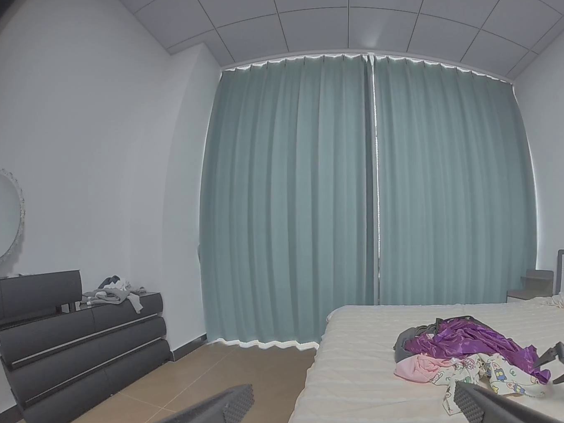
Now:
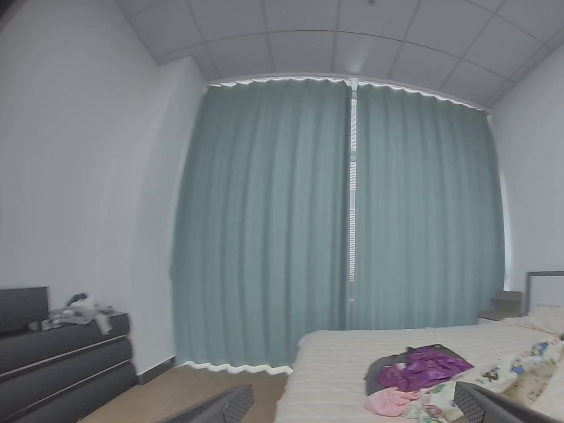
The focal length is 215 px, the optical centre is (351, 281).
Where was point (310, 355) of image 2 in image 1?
[339, 327]
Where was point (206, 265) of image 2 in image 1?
[234, 245]
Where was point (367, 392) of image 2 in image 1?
[397, 360]
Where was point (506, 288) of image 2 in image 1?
[536, 266]
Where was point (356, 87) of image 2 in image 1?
[374, 62]
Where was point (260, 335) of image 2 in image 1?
[288, 312]
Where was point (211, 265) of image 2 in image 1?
[239, 245]
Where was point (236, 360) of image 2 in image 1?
[266, 336]
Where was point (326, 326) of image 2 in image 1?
[354, 301]
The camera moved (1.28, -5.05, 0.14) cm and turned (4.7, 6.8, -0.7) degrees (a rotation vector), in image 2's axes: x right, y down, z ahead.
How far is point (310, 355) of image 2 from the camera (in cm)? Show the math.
In image 1: (339, 327)
Lens distortion: small
With the camera's turn undone = (339, 327) rotated by (-4.7, -6.8, 0.7) degrees = (312, 346)
Disparity in y = 346 − 355 = -9 px, too small to triangulate
Estimated depth ≈ 102.6 cm
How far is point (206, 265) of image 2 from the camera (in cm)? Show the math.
In image 1: (234, 245)
Lens distortion: too large to triangulate
Estimated depth ≈ 162.9 cm
